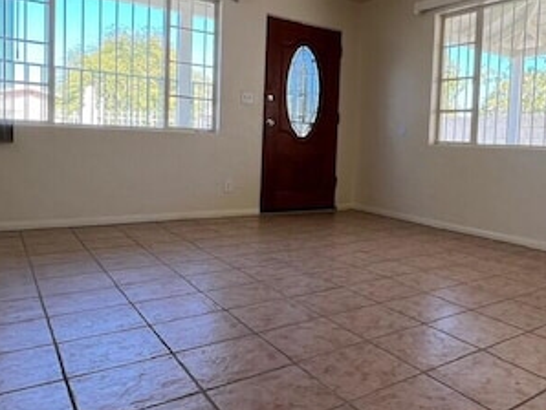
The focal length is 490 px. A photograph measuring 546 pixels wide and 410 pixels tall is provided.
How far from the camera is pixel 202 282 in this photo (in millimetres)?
2961

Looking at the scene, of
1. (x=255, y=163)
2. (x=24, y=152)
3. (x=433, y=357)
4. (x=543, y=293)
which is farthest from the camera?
(x=255, y=163)

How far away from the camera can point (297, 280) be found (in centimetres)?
294

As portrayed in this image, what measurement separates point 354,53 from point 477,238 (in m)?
2.83

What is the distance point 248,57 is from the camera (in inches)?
202

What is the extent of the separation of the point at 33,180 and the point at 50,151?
264mm

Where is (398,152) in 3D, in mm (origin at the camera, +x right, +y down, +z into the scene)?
(1427, -590, 5205)

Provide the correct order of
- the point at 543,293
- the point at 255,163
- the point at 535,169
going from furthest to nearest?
the point at 255,163 > the point at 535,169 > the point at 543,293

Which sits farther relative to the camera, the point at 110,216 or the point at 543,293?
the point at 110,216

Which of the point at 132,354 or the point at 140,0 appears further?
the point at 140,0

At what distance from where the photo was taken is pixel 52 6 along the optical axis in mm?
4406

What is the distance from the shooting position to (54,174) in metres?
4.59

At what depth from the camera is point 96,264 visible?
3426mm

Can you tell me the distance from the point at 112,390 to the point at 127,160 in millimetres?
3284

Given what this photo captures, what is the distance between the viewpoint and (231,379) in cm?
180

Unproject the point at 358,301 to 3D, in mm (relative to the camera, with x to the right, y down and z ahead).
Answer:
(472, 497, 2553)

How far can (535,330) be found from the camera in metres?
2.04

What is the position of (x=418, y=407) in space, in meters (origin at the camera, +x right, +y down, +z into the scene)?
(0.48, 0.64, 1.53)

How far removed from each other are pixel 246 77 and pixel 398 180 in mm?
1955

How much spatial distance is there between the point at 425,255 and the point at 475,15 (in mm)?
2400

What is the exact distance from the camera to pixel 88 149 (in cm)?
467

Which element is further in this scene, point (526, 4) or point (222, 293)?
point (526, 4)

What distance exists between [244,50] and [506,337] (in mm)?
4005
